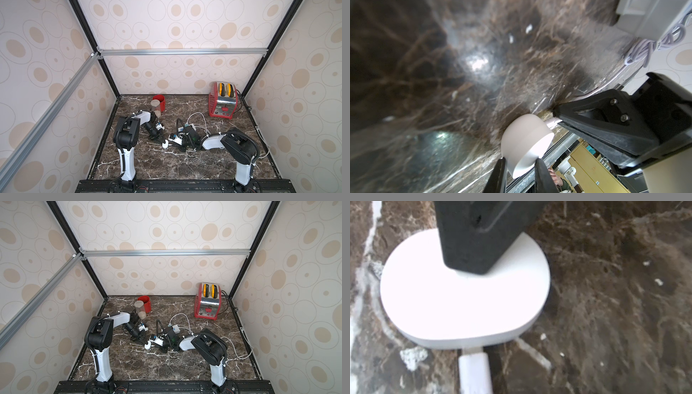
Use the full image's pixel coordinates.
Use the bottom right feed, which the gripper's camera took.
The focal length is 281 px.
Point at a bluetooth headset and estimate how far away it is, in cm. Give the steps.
Position in the image: (463, 301)
Edges: (380, 286), (548, 295)
Size in the image = √((548 - 380)² + (295 - 286)²) = 168 px
Physical size ≈ 5.8 cm
Depth = focal length × physical size / size in the image = 281 × 5.8 / 168 = 9.7 cm
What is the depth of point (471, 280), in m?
0.097
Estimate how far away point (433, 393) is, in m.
0.106
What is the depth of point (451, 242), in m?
0.085
